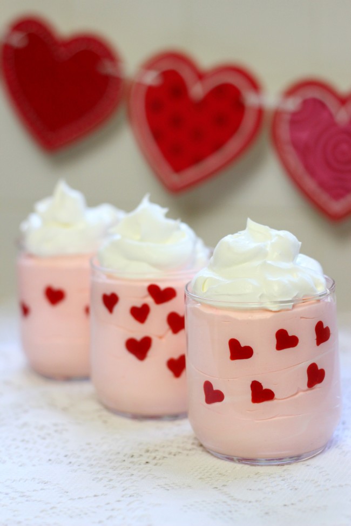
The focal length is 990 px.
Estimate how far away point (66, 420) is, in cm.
56.8
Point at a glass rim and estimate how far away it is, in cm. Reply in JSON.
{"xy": [264, 304], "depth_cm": 47.7}
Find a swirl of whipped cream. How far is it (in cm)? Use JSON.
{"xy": [259, 270], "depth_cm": 48.4}
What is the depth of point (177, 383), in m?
0.555
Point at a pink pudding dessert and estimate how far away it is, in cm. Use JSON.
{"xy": [261, 351], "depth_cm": 47.9}
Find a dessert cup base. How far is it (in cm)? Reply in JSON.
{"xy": [269, 460], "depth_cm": 49.7}
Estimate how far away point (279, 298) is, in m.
0.478
